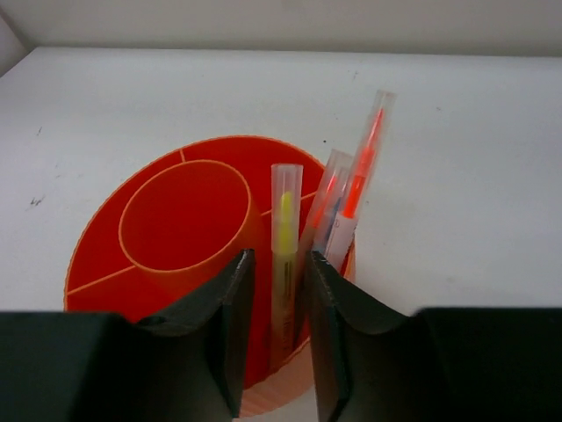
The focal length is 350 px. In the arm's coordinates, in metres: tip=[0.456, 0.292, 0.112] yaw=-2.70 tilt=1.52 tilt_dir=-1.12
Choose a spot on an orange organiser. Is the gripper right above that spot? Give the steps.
Orange organiser: at (184, 214)
Where the gripper would land: (278, 258)
Gap right in the image ≈ -0.052 m
Gap up in the image ≈ 0.035 m
Image right, in the arm's axes = (cos(yaw), sin(yaw)) = (cos(-2.70), sin(-2.70)) = (-0.904, -0.427)
Image up, in the arm's axes = (-sin(yaw), cos(yaw)) = (0.427, -0.904)
Move = gap right × image right + gap up × image up = -0.052 × (-0.904, -0.427) + 0.035 × (0.427, -0.904) = (0.062, -0.009) m
New position = tip + move = (0.456, 0.292) + (0.062, -0.009) = (0.518, 0.283) m
Length of the move = √(0.062² + (-0.009)²) = 0.063 m
Lined up (within 0.02 m)? 0.063 ≥ 0.02, so no
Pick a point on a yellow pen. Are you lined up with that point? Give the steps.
Yellow pen: at (285, 175)
Where the gripper would land: (278, 258)
Gap right in the image ≈ 0.010 m
Gap up in the image ≈ 0.013 m
Image right, in the arm's axes = (cos(yaw), sin(yaw)) = (cos(-2.70), sin(-2.70)) = (-0.904, -0.427)
Image up, in the arm's axes = (-sin(yaw), cos(yaw)) = (0.427, -0.904)
Move = gap right × image right + gap up × image up = 0.010 × (-0.904, -0.427) + 0.013 × (0.427, -0.904) = (-0.003, -0.016) m
New position = tip + move = (0.456, 0.292) + (-0.003, -0.016) = (0.453, 0.276) m
Length of the move = √((-0.003)² + (-0.016)²) = 0.016 m
Lined up (within 0.02 m)? 0.016 < 0.02, so yes
